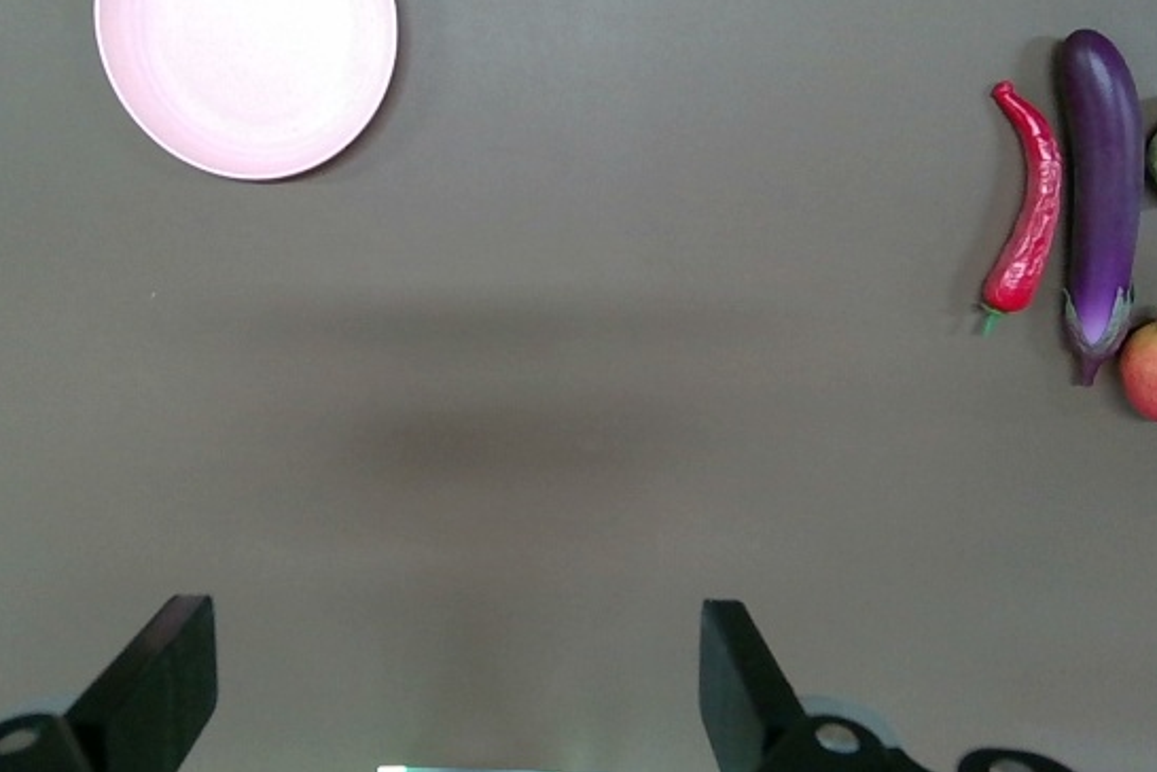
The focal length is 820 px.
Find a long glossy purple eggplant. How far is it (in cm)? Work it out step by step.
Pixel: (1102, 104)
Endpoints: (1099, 34), (1107, 358)
Size in pixels = sqrt((1107 - 1099)^2 + (358 - 34)^2) = 324 px
True size ≈ 22.3 cm
Depth = focal length * true size / size in pixels = 820 * 22.3 / 324 = 56.4 cm
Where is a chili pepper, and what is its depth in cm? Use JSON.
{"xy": [1011, 281], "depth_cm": 56.9}
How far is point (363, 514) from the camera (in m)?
0.632
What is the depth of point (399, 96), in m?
0.565
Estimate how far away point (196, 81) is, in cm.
55.9
